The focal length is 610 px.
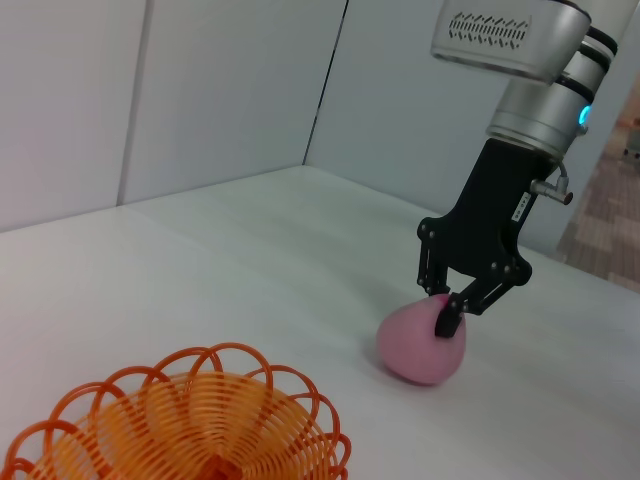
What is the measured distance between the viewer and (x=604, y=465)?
41.1 cm

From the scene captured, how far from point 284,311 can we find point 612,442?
0.845 feet

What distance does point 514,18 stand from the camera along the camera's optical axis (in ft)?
1.135

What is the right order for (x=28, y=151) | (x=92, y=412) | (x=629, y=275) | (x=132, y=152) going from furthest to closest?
(x=629, y=275) > (x=132, y=152) > (x=28, y=151) > (x=92, y=412)

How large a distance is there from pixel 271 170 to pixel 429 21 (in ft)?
0.952

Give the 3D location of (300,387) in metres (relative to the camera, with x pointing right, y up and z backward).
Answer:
(-0.009, -0.095, -0.400)

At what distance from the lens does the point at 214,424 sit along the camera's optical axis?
1.072ft

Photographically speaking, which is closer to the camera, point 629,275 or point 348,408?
point 348,408

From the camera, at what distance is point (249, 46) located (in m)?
0.675

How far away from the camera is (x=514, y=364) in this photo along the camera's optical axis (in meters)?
0.510

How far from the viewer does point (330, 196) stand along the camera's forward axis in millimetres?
815

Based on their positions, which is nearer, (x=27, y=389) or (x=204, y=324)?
(x=27, y=389)

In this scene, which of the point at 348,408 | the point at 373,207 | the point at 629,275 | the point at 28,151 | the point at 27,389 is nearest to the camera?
the point at 27,389

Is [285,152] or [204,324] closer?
[204,324]

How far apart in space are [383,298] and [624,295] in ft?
1.202

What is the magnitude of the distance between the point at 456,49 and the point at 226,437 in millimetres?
260

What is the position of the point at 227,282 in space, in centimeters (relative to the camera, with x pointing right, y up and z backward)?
(-7.2, -3.3, -50.9)

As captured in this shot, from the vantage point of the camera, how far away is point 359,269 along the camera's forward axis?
2.002ft

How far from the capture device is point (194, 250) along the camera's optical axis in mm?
549

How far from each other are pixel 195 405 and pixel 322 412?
91mm

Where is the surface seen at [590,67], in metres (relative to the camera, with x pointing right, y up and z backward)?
(0.169, 0.107, -0.375)

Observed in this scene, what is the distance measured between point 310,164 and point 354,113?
0.105m

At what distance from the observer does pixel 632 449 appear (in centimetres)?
43.9
